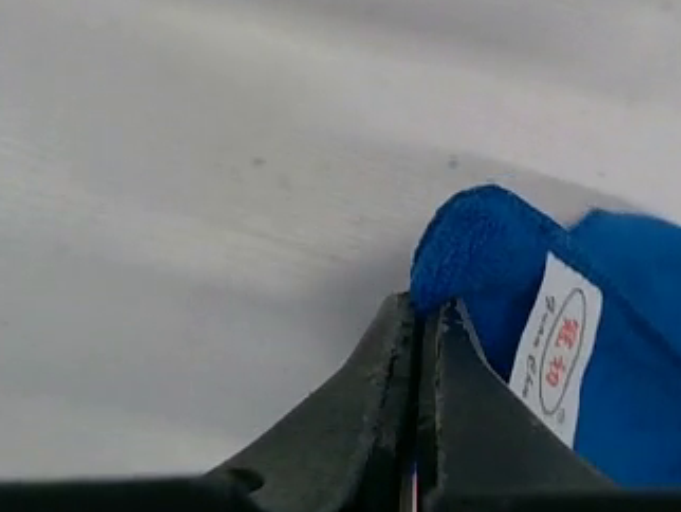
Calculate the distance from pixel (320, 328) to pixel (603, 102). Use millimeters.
Roughly 157 mm in a straight line.
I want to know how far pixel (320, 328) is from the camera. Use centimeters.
I'd estimate 31.5 cm.
